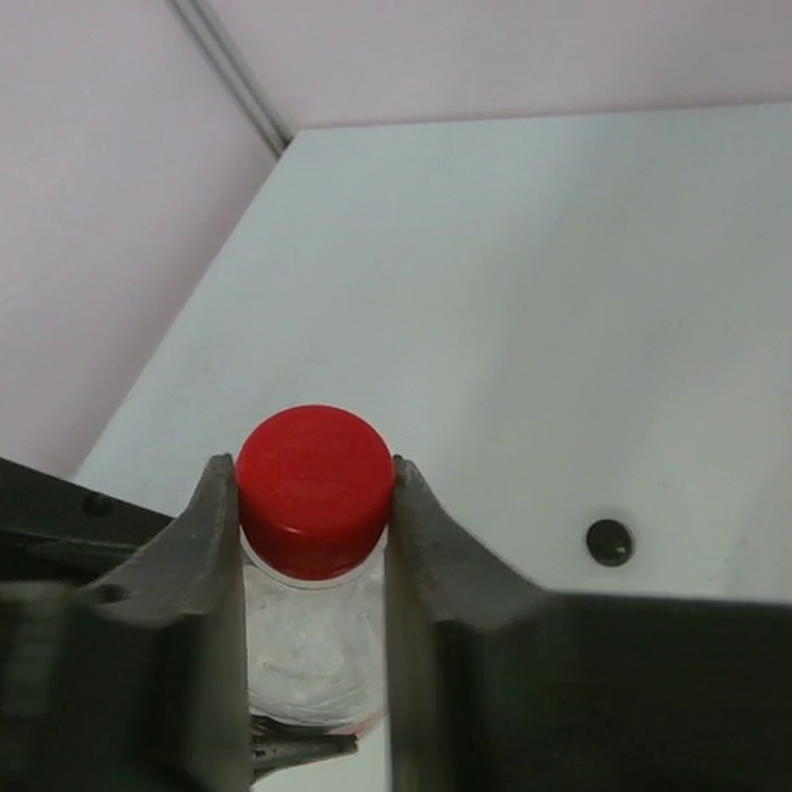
Tapping the black cap located at (609, 538) on its left edge sends it which way, toward the centre or away from the centre of the image?
Answer:
away from the centre
Should I tell a person facing the camera to turn to their left from the red cap located at (314, 462) to find the black cap located at (609, 538)?
Answer:
yes
If a sonar at the camera pinged, whose echo would come back last, the black cap located at (609, 538) or the red cap located at (314, 462)?
Answer:
the black cap
